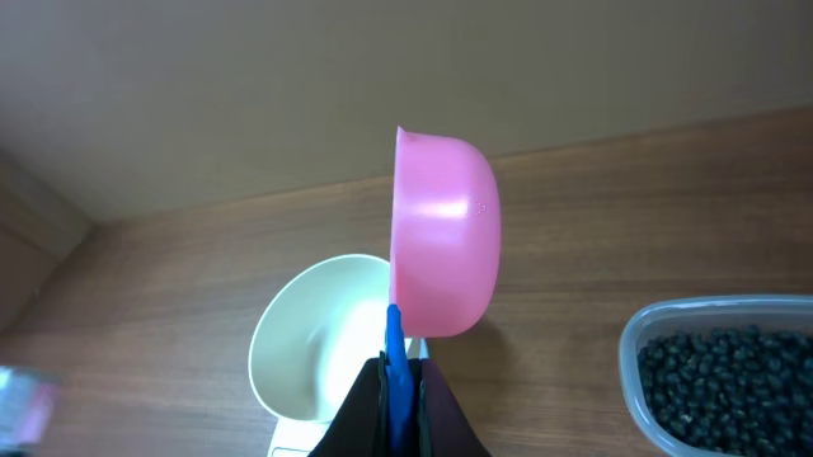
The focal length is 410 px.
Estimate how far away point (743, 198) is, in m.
0.428
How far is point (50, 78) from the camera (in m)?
0.625
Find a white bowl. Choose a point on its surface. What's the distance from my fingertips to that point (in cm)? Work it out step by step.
Where the fingertips would meet: at (401, 378), depth ≈ 9.5 cm
White bowl: at (318, 338), depth ≈ 44.3 cm
Forward = object depth − fingertip depth = 44.3 − 9.5 = 34.8 cm
Right of the fingertips ≈ -9.0 cm
Down from the fingertips ≈ 8.4 cm
Total distance = √(forward² + right² + down²) = √(34.8² + (-9.0)² + 8.4²) = 36.9 cm
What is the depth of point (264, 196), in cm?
75.3
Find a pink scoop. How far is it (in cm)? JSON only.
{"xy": [445, 249], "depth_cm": 11.1}
